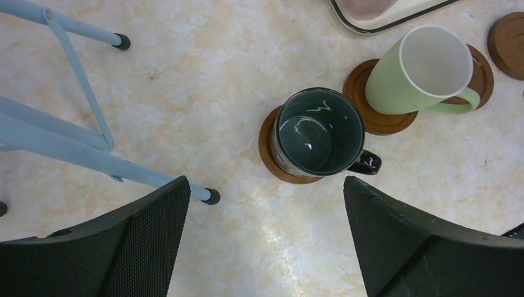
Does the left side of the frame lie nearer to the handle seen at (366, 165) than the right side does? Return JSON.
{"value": "no"}
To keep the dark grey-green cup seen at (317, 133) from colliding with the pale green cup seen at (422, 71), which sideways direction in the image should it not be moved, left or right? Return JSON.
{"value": "right"}
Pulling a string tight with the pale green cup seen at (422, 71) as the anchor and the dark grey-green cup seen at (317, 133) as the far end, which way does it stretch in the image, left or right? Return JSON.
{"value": "left"}
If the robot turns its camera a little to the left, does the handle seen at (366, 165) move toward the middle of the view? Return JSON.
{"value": "no"}
